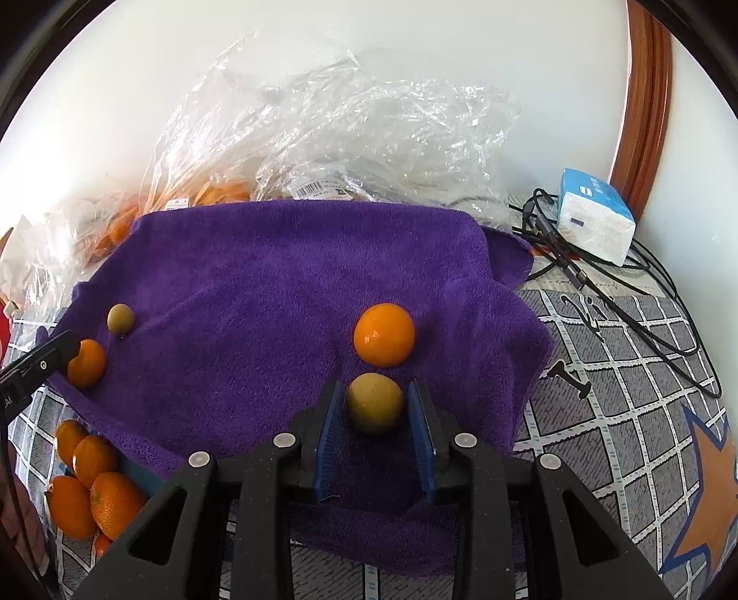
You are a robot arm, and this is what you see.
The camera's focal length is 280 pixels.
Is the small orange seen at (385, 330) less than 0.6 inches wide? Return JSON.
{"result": false}
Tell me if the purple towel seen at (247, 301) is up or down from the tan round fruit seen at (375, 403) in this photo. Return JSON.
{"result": "up"}
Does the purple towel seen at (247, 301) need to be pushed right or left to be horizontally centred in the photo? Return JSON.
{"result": "right"}
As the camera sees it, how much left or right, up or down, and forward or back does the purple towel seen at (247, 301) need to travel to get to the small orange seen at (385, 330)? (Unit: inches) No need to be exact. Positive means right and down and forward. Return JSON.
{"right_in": 4, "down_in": 1, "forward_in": -2}
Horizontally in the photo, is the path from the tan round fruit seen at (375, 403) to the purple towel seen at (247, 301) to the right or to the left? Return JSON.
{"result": "left"}
